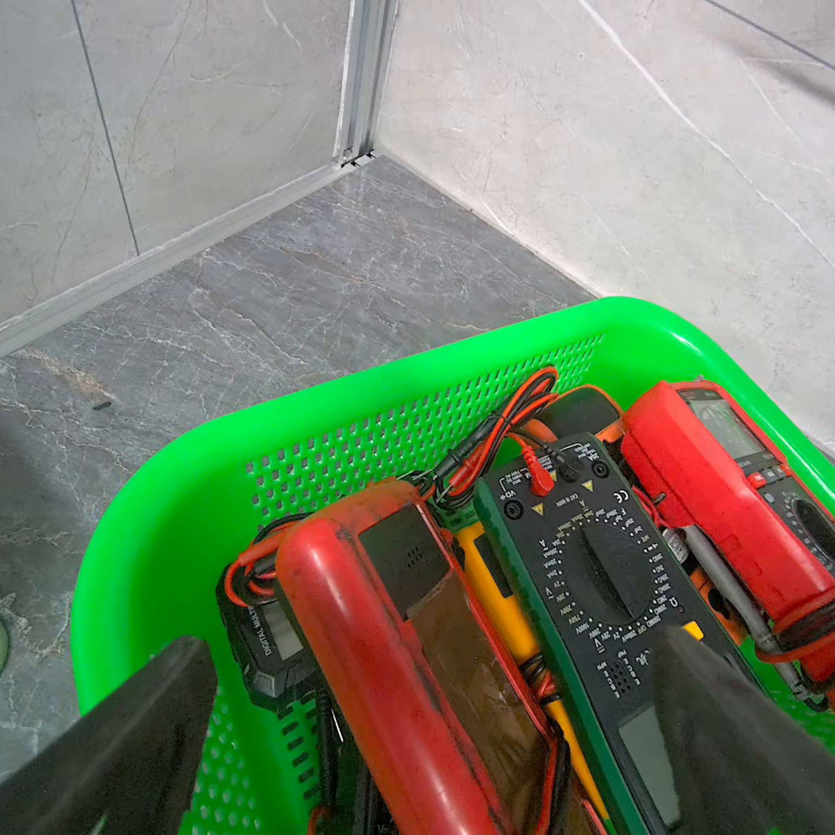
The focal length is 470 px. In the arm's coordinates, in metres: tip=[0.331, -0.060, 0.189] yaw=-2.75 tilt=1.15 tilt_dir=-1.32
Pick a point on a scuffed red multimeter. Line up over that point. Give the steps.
Scuffed red multimeter: at (378, 652)
Where the gripper would land: (366, 709)
Gap right in the image ≈ 0.001 m
Gap up in the image ≈ 0.014 m
Image right, in the arm's axes = (cos(yaw), sin(yaw)) = (cos(-2.75), sin(-2.75)) = (-0.924, -0.382)
Image up, in the arm's axes = (-sin(yaw), cos(yaw)) = (0.382, -0.924)
Move = gap right · image right + gap up · image up = 0.001 · (-0.924, -0.382) + 0.014 · (0.382, -0.924) = (0.004, -0.013) m
New position = tip + move = (0.331, -0.060) + (0.004, -0.013) = (0.335, -0.073) m
Length of the move = √(0.004² + (-0.013)²) = 0.014 m
Lined up to begin with (within 0.02 m)? 0.014 < 0.02, so yes
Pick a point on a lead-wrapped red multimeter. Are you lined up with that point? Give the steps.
Lead-wrapped red multimeter: at (717, 492)
Where the gripper would land: (366, 709)
Gap right in the image ≈ 0.179 m
Gap up in the image ≈ 0.095 m
Image right, in the arm's axes = (cos(yaw), sin(yaw)) = (cos(-2.75), sin(-2.75)) = (-0.924, -0.382)
Image up, in the arm's axes = (-sin(yaw), cos(yaw)) = (0.382, -0.924)
Move = gap right · image right + gap up · image up = 0.179 · (-0.924, -0.382) + 0.095 · (0.382, -0.924) = (-0.129, -0.156) m
New position = tip + move = (0.331, -0.060) + (-0.129, -0.156) = (0.202, -0.216) m
Length of the move = √((-0.129)² + (-0.156)²) = 0.202 m
Lined up (within 0.02 m)? 0.202 ≥ 0.02, so no
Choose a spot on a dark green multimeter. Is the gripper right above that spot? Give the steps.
Dark green multimeter: at (582, 548)
Where the gripper would land: (366, 709)
Gap right in the image ≈ 0.105 m
Gap up in the image ≈ 0.067 m
Image right, in the arm's axes = (cos(yaw), sin(yaw)) = (cos(-2.75), sin(-2.75)) = (-0.924, -0.382)
Image up, in the arm's axes = (-sin(yaw), cos(yaw)) = (0.382, -0.924)
Move = gap right · image right + gap up · image up = 0.105 · (-0.924, -0.382) + 0.067 · (0.382, -0.924) = (-0.071, -0.102) m
New position = tip + move = (0.331, -0.060) + (-0.071, -0.102) = (0.260, -0.162) m
Length of the move = √((-0.071)² + (-0.102)²) = 0.124 m
Lined up (within 0.02 m)? 0.124 ≥ 0.02, so no
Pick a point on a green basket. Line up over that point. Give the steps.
Green basket: at (170, 520)
Where the gripper would land: (366, 709)
Gap right in the image ≈ -0.079 m
Gap up in the image ≈ 0.058 m
Image right, in the arm's axes = (cos(yaw), sin(yaw)) = (cos(-2.75), sin(-2.75)) = (-0.924, -0.382)
Image up, in the arm's axes = (-sin(yaw), cos(yaw)) = (0.382, -0.924)
Move = gap right · image right + gap up · image up = -0.079 · (-0.924, -0.382) + 0.058 · (0.382, -0.924) = (0.095, -0.023) m
New position = tip + move = (0.331, -0.060) + (0.095, -0.023) = (0.426, -0.083) m
Length of the move = √(0.095² + (-0.023)²) = 0.098 m
Lined up to begin with (within 0.02 m)? 0.098 ≥ 0.02, so no
